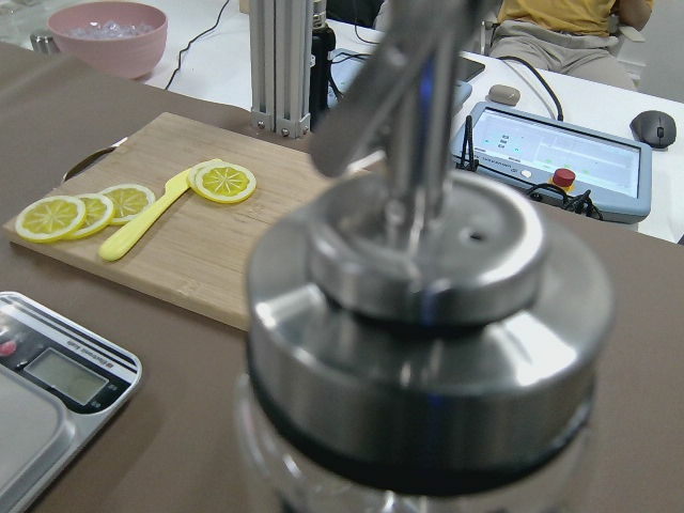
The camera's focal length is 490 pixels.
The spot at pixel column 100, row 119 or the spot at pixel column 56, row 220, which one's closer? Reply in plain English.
Between the spot at pixel column 56, row 220 and the spot at pixel column 100, row 119, the one closer to the camera is the spot at pixel column 56, row 220.
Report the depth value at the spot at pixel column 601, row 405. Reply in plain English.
The spot at pixel column 601, row 405 lies at roughly 369mm from the camera.
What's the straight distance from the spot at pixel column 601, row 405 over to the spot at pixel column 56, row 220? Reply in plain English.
The direct distance between the spot at pixel column 601, row 405 and the spot at pixel column 56, row 220 works out to 468mm.
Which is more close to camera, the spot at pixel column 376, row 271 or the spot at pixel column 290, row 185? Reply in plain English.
Of the spot at pixel column 376, row 271 and the spot at pixel column 290, row 185, the camera is closer to the spot at pixel column 376, row 271.
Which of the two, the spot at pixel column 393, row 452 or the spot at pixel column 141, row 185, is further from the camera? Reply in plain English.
Out of the spot at pixel column 393, row 452 and the spot at pixel column 141, row 185, the one further from the camera is the spot at pixel column 141, row 185.
